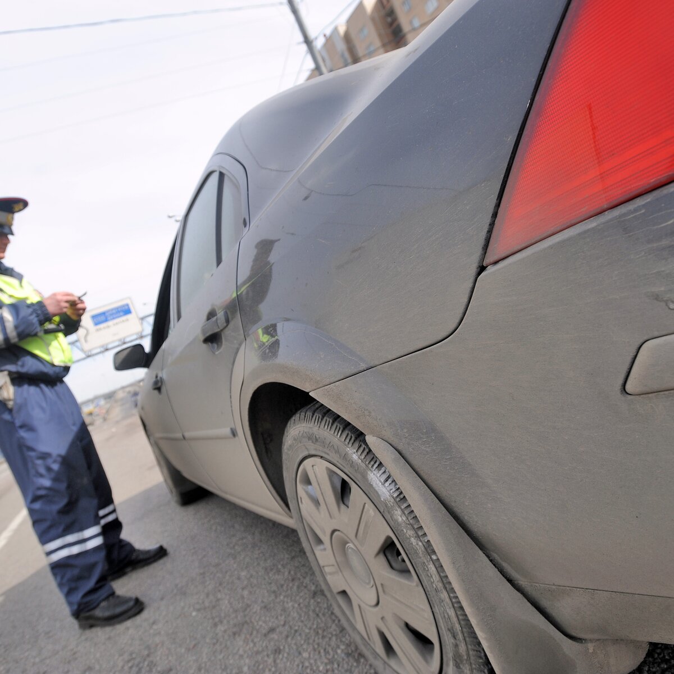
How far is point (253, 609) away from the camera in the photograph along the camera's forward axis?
1991mm

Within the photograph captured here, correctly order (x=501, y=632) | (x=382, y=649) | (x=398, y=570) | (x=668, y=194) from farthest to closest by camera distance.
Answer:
(x=382, y=649), (x=398, y=570), (x=501, y=632), (x=668, y=194)

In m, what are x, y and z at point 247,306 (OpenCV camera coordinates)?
(-0.27, -0.09, 1.46)

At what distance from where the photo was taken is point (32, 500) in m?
2.35

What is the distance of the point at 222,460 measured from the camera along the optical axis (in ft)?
6.79

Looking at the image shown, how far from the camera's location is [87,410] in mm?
30812

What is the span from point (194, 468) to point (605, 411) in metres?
2.39

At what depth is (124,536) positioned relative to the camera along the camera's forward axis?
354 centimetres

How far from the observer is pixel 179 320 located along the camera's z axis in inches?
93.1

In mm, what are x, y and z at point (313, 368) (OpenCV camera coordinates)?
(-55, 75, 1142)

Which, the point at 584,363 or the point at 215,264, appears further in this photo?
the point at 215,264

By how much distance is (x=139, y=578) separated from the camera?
8.91 feet

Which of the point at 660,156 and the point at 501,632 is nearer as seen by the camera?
the point at 660,156

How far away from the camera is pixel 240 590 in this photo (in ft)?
7.11

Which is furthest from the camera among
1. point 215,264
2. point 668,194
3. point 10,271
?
point 10,271

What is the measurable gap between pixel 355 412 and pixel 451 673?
605 mm

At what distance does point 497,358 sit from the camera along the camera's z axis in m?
0.74

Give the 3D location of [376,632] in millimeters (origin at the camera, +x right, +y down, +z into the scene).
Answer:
(110, 817, 1339)

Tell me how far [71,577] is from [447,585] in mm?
2106

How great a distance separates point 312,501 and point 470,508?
653mm

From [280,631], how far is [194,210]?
1.91 m

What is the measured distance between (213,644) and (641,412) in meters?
1.84

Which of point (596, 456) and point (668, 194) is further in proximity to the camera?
point (596, 456)
